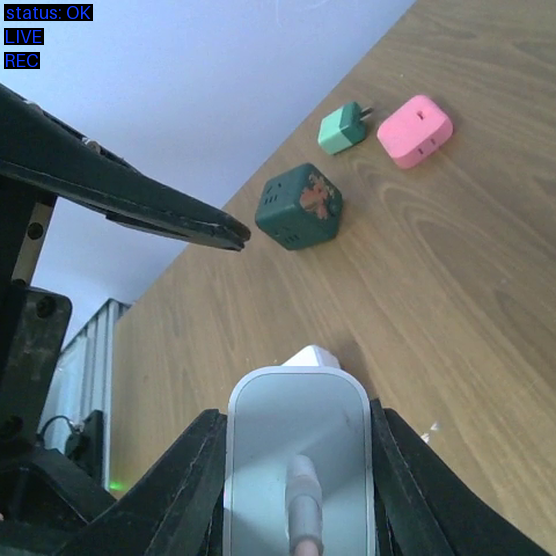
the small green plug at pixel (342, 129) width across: 0.05 m
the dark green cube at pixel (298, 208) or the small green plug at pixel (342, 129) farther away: The small green plug
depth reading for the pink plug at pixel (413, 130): 0.39 m
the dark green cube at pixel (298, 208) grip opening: 0.08 m
